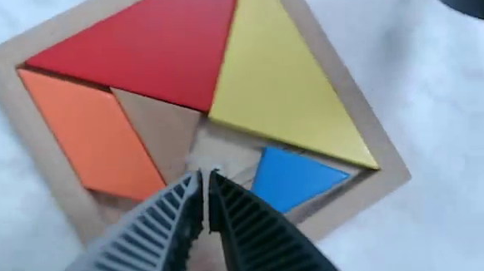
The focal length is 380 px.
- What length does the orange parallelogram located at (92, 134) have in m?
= 0.051
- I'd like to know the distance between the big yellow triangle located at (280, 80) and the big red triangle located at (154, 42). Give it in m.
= 0.050
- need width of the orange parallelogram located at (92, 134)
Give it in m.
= 0.026
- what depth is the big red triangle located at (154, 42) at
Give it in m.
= 0.143
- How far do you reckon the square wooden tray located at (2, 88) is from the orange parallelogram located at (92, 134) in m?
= 0.037
